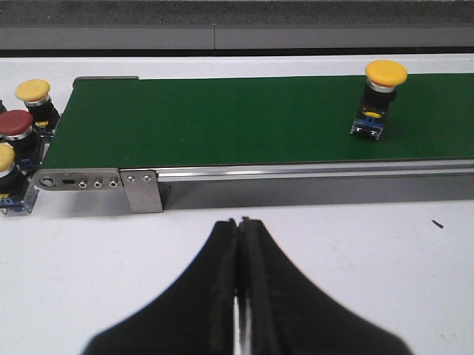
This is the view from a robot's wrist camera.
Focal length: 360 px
Q: If a text caption were centered exactly between the yellow cap at (x=386, y=73) and the red button at (x=15, y=121), on which side of the caption would the yellow cap at (x=386, y=73) be: left or right?
A: right
Q: If a tool must reach the yellow button at (x=7, y=153) from the side not facing the yellow cap at (x=386, y=73), is that right or left, from the camera's view?
A: left
